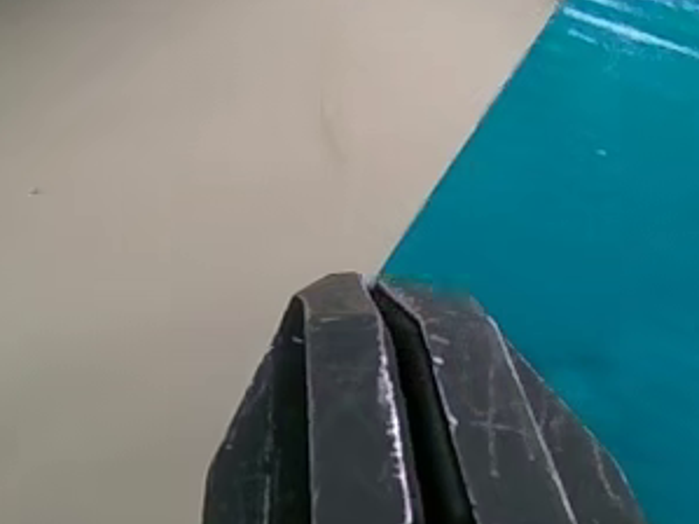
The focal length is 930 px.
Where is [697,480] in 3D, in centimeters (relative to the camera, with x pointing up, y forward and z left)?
(-2.6, 11.2, -4.2)

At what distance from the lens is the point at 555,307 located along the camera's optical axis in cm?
12.8

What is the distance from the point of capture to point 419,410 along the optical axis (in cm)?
7.3

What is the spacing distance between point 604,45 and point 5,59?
181 millimetres

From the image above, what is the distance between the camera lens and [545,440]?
71mm

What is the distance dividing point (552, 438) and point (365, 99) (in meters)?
0.187

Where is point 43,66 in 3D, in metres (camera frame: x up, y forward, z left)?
(0.058, 0.269, 0.090)

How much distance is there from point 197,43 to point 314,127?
0.170 feet

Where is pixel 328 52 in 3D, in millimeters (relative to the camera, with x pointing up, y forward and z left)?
(59, 262, 6)

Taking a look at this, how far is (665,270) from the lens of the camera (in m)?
0.134

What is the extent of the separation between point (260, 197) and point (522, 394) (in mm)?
162

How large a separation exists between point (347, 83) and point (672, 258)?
0.136 m

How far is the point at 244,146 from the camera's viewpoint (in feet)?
0.795

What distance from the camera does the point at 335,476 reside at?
64 millimetres

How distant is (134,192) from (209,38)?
0.199 ft

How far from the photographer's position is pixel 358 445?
0.217ft

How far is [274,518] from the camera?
0.064 meters

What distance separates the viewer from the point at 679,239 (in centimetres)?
13.8
